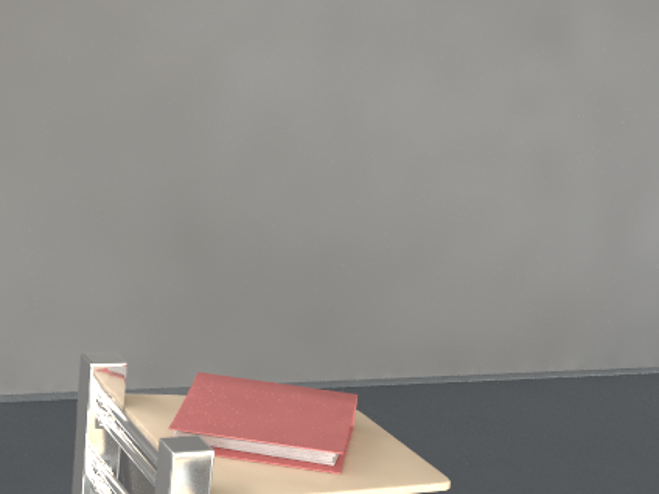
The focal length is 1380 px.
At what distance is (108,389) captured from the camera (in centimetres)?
267

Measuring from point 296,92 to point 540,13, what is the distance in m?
1.53

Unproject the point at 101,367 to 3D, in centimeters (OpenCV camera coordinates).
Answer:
(-44, 23, 266)

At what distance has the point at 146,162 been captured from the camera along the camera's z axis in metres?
6.96

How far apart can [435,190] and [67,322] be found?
85.9 inches

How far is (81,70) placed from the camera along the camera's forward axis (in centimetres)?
671

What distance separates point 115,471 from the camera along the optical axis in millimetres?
2722

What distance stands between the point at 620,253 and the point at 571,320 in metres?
0.51

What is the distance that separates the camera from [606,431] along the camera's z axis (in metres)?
7.51

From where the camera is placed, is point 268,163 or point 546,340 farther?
point 546,340

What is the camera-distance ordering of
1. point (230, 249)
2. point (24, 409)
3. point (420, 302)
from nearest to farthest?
point (24, 409) < point (230, 249) < point (420, 302)

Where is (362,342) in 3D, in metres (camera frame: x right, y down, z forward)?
(0.19, 0.54, 7.78)

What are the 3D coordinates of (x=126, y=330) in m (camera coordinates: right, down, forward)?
(-1.05, 0.43, 7.13)

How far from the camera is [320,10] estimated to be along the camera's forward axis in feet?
23.6

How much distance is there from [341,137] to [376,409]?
1477mm

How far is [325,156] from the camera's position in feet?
24.2

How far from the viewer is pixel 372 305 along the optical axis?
774cm

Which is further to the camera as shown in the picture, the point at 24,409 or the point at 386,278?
the point at 386,278

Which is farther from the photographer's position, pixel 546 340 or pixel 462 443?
pixel 546 340

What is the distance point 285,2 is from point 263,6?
122mm

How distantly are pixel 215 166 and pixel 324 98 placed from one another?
27.3 inches

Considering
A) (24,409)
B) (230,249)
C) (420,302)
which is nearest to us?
(24,409)

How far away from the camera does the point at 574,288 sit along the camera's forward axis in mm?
8342
